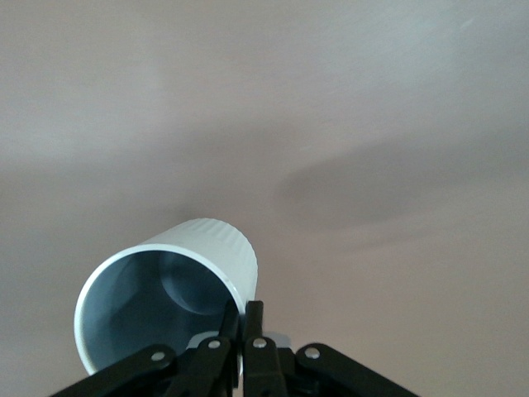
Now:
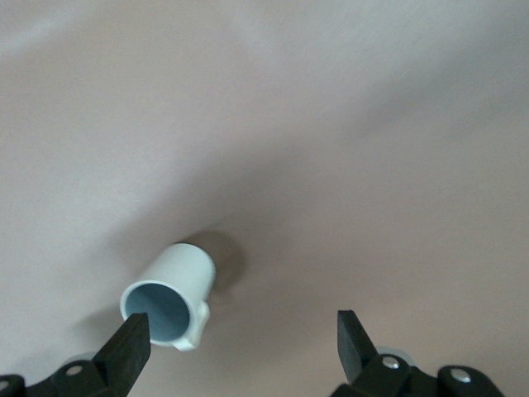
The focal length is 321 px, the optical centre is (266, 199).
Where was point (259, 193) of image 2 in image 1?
[139, 208]
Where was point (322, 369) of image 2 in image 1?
hidden
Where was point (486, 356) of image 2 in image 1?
out of view
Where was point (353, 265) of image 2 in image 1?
hidden
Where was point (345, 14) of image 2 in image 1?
[257, 75]
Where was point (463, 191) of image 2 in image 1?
[322, 268]
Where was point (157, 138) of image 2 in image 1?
[51, 123]
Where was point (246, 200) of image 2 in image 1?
[125, 210]
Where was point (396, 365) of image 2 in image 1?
on the gripper
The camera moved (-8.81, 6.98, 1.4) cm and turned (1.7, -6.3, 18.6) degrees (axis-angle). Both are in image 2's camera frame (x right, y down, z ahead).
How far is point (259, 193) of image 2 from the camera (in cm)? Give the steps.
In image 1: (139, 208)
Lens distortion: small
Without the rotation = (139, 208) rotated by (-1.7, 6.3, -18.6) degrees = (188, 250)
Parallax in x = 188 - 259 = -71 px
Pixels from centre = 188 - 266 = -78 px
Depth = (focal length * move right - pixels from centre * move ahead) / parallax = (321 * (-8.81) - (-78) * 1.4) / (-71) = (-2828.01 - (-109.2)) / (-71) = -2718.81 / (-71) = 38.3 cm
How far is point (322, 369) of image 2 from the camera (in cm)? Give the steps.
In image 1: hidden, so can't triangulate
Depth ~ 45.5 cm
